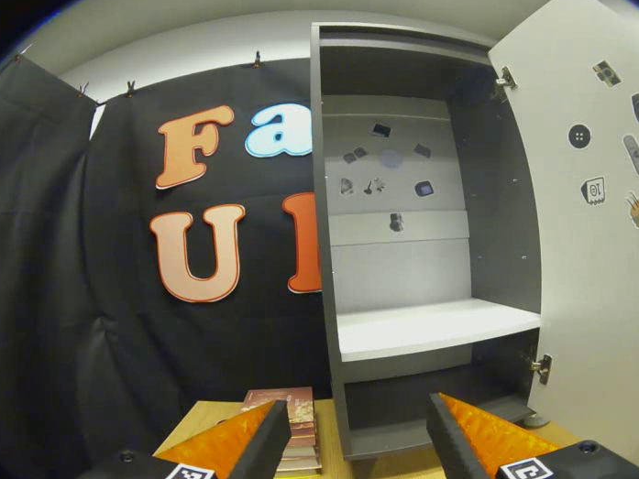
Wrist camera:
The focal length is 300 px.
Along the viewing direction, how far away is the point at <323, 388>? 32.9in from the camera.
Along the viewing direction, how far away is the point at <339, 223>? 27.3in from the camera.
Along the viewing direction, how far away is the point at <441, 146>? 28.5in from the camera.
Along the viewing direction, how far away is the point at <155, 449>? 27.8in from the camera.
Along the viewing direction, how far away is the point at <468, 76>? 21.0in from the camera.
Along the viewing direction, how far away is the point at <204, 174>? 36.1in from the camera.
